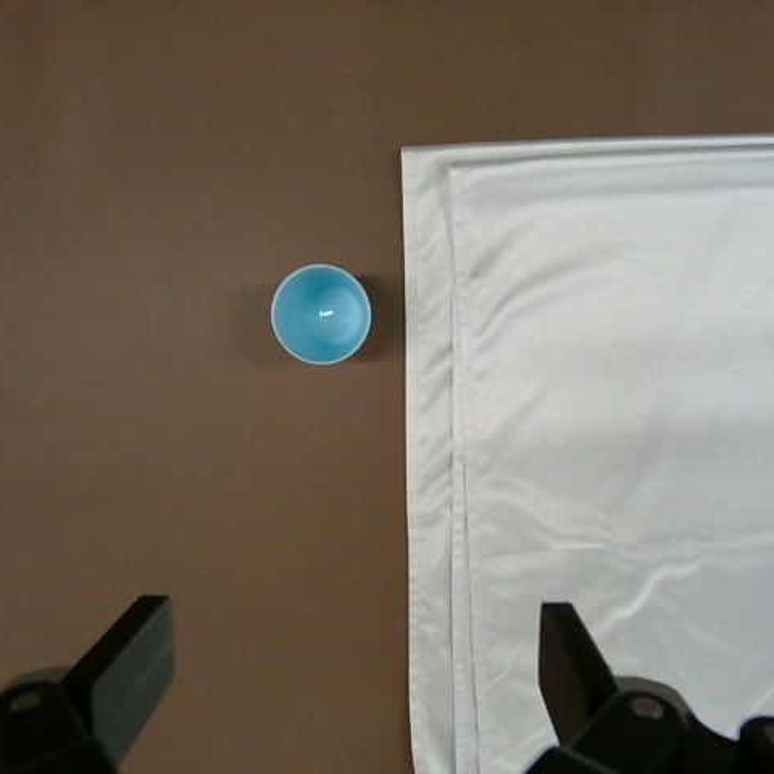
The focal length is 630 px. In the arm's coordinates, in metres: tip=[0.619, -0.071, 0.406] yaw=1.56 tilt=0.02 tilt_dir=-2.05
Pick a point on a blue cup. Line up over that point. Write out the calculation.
Blue cup: at (321, 305)
Where the gripper would land: (395, 427)
Error right in the image ≈ -0.063 m
Error up in the image ≈ 0.111 m
Image right, in the arm's axes = (cos(yaw), sin(yaw)) = (cos(1.56), sin(1.56)) = (0.011, 1.000)
Image up, in the arm's axes = (-sin(yaw), cos(yaw)) = (-1.000, 0.011)
Move = error right · image right + error up · image up = -0.063 · (0.011, 1.000) + 0.111 · (-1.000, 0.011) = (-0.112, -0.062) m
Goal = tip + move = (0.619, -0.071) + (-0.112, -0.062) = (0.507, -0.133) m
Length of the move = √((-0.112)² + (-0.062)²) = 0.128 m
Lined up already (within 0.02 m)? 0.128 ≥ 0.02, so no
